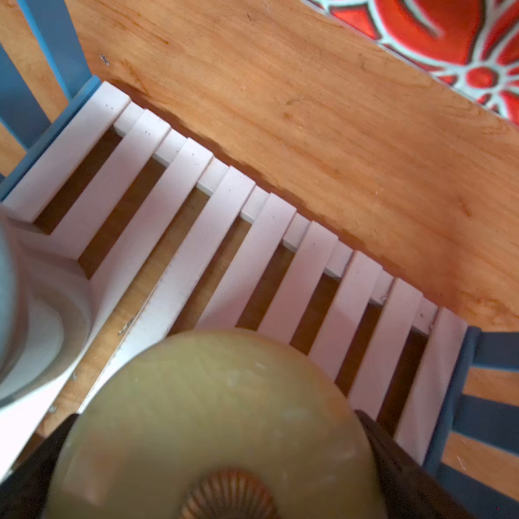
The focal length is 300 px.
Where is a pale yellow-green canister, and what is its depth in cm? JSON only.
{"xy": [215, 415], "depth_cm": 6.6}
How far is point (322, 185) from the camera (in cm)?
21.4
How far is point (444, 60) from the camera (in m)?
0.260
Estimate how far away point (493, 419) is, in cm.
15.3
